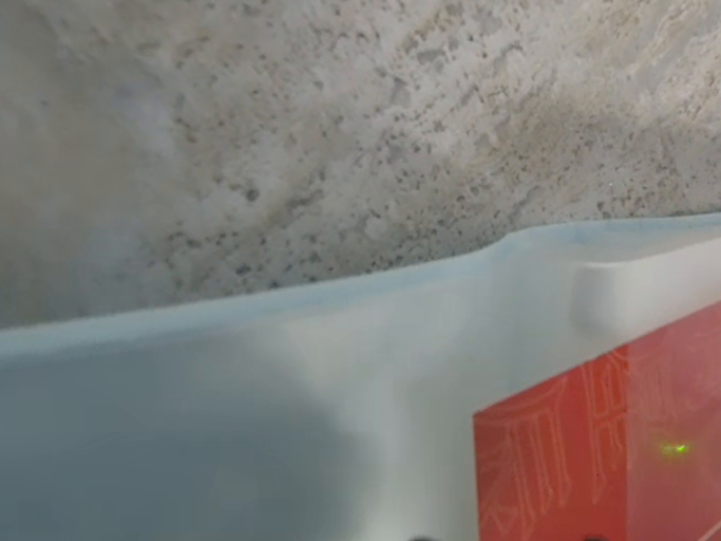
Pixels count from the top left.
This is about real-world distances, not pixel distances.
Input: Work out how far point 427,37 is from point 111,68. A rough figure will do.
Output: Taking depth into account, point 427,37 and point 111,68 are 0.05 m apart.
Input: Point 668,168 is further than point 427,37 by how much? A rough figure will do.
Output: The offset in depth of point 668,168 relative to point 427,37 is 0.04 m.
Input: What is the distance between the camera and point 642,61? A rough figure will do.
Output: In this image, the depth of point 642,61 is roughly 0.15 m.
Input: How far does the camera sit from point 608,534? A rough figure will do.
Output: The estimated depth of point 608,534 from the camera is 0.13 m.
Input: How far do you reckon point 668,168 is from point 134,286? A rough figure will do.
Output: A string stretched from point 668,168 to point 134,286 would measure 0.12 m.
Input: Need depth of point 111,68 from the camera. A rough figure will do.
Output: In camera coordinates, point 111,68 has a depth of 0.10 m.
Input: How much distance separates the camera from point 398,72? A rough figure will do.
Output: In this image, the depth of point 398,72 is roughly 0.12 m.
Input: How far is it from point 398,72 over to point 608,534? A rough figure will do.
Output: The 3D distance between point 398,72 and point 608,534 comes to 0.09 m.
